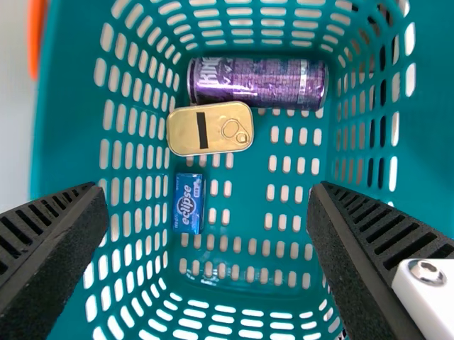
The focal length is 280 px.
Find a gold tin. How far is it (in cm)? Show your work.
Position in the image: (210, 128)
Edge pixels: (167, 133), (252, 125)
Apparent span = √((252 − 167)² + (133 − 125)²) = 85 px
Actual span ≈ 9.9 cm
Depth = focal length × actual span / apparent span = 280 × 9.9 / 85 = 32.6 cm
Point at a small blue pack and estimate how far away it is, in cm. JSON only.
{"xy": [188, 203], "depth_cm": 34.8}
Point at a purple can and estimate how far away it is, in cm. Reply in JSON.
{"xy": [258, 83], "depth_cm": 30.3}
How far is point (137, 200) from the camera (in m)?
0.287
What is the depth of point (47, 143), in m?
0.178
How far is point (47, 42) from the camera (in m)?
0.174
